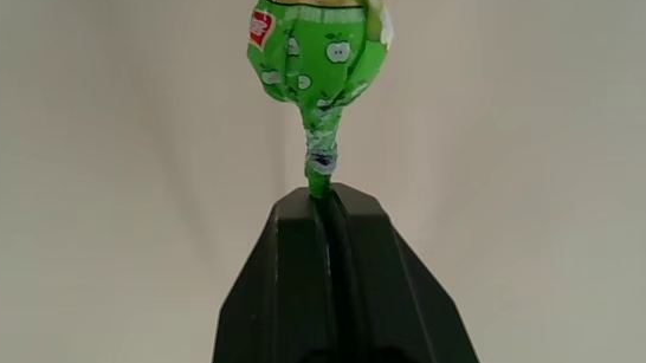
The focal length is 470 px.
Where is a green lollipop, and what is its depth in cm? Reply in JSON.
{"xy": [317, 44], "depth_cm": 7.9}
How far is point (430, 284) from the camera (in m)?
0.068
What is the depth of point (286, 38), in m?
0.080
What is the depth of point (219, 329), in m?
0.063
